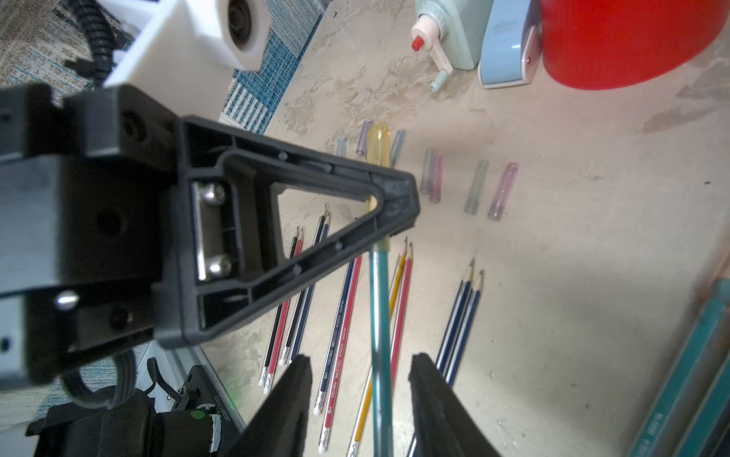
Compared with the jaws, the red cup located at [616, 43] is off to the right.
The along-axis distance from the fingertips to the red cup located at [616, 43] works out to 15.1 cm.
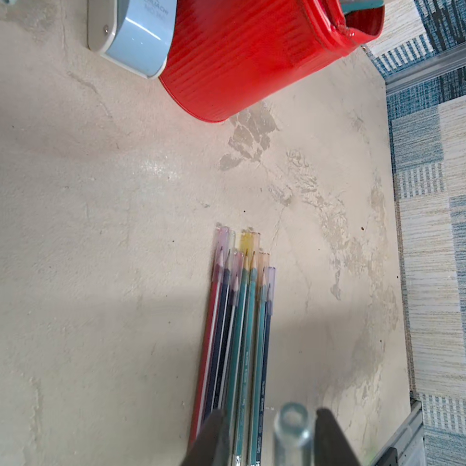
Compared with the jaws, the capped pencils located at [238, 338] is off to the left.
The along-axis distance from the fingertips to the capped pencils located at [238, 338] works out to 15.4 cm.
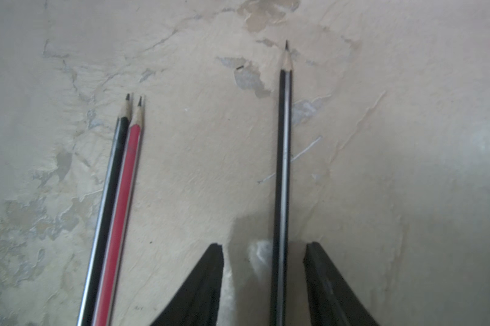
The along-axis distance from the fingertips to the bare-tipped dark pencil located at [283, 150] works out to 3.5 cm.
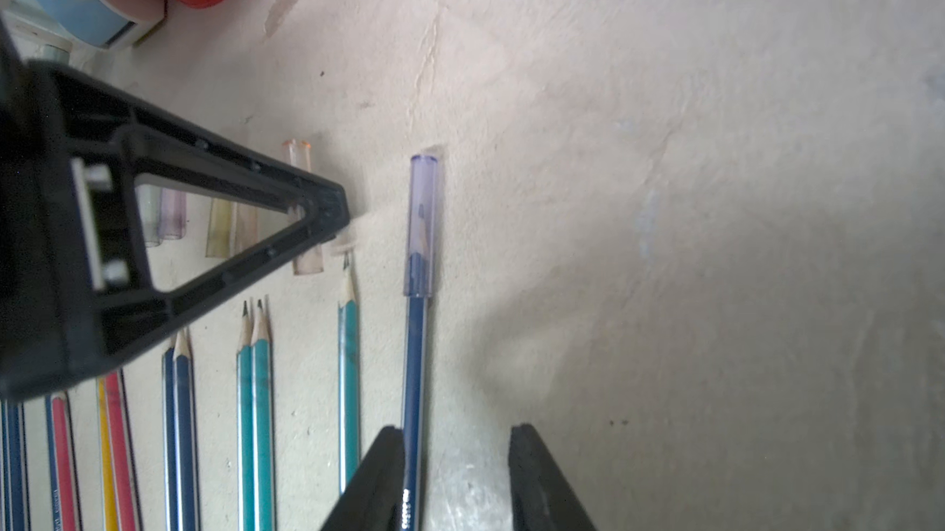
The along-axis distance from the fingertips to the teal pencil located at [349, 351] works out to 4.5 cm.
